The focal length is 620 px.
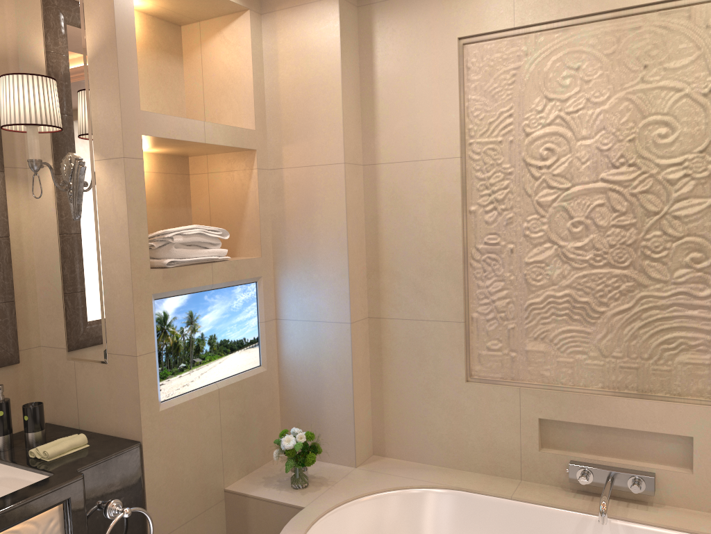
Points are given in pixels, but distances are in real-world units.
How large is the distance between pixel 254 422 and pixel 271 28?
1625mm

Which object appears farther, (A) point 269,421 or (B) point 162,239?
(A) point 269,421

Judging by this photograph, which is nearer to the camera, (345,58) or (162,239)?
(162,239)

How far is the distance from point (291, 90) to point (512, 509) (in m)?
1.82

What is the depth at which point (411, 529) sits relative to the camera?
7.56ft

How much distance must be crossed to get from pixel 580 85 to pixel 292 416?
174 cm

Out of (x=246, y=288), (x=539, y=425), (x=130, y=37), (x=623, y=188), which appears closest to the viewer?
(x=130, y=37)

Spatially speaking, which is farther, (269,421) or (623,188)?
(269,421)

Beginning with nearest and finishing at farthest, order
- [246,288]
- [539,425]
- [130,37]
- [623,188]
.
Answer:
[130,37] < [623,188] < [539,425] < [246,288]

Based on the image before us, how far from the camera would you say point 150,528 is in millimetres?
1972

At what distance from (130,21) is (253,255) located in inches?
39.7

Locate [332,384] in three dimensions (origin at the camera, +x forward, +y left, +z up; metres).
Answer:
(2.55, 0.09, -0.49)

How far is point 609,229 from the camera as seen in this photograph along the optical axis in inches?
84.9

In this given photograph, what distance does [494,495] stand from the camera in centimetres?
225

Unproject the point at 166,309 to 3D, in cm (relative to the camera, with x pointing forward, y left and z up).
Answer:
(214, 65, -15)

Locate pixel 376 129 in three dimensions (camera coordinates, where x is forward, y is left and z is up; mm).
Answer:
(2521, -87, 561)

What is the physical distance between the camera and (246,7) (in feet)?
8.15

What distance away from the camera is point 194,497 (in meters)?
2.24

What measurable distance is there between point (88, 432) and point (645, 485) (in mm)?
1921

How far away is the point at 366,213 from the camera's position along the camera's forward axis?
2576mm

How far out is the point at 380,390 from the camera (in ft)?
8.59

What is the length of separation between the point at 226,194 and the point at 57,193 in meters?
0.71

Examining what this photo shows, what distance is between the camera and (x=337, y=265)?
249 centimetres
